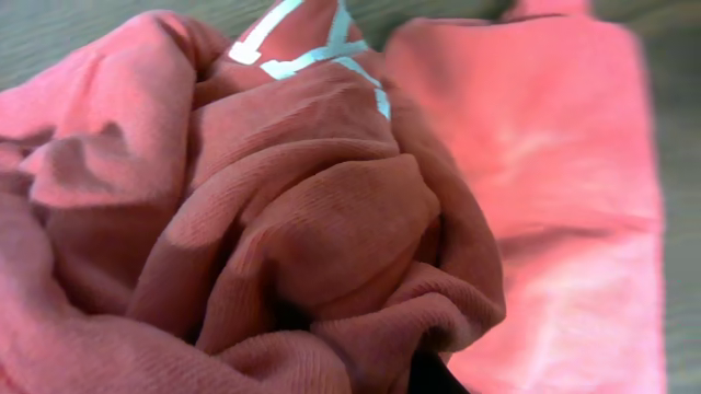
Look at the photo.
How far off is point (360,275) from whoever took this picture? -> 7.3 cm
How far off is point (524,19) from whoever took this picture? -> 20.3 cm
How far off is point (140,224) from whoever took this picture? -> 8.6 cm
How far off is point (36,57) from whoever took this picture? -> 23.6 cm
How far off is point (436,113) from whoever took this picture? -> 20.1 cm
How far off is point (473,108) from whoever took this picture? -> 19.6 cm
